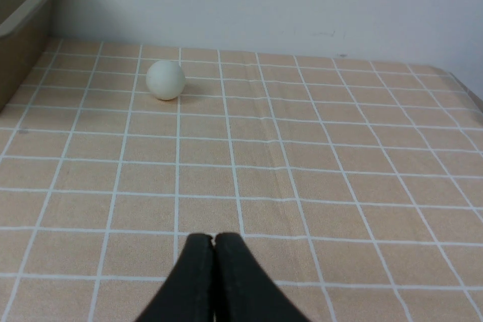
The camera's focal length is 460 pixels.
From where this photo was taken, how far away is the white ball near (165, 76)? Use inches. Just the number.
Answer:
17.7
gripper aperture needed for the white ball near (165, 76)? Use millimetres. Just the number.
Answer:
38
